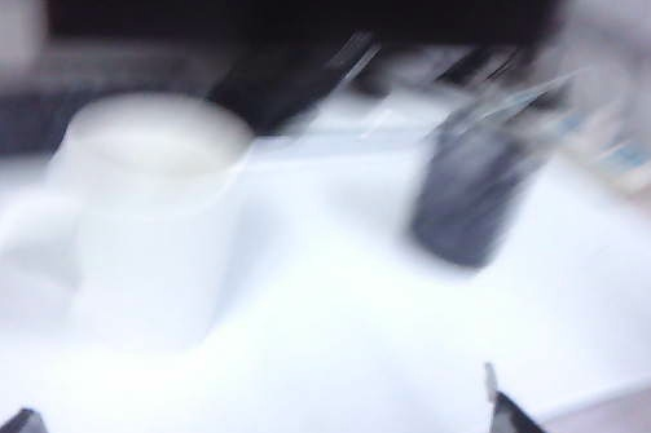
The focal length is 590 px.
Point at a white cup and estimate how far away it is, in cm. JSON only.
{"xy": [130, 219], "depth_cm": 25.4}
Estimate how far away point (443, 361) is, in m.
0.36
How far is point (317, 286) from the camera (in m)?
0.39
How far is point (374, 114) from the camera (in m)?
0.64
